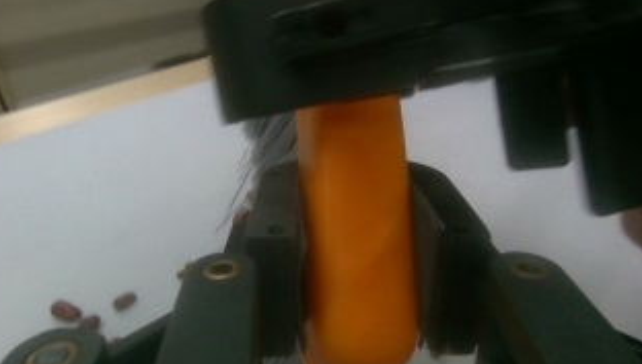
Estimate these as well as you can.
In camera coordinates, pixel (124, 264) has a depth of 24.5 cm.
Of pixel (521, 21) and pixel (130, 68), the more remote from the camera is pixel (130, 68).
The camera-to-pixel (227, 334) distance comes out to 5.7 cm.
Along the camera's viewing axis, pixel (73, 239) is 26.0 cm out.
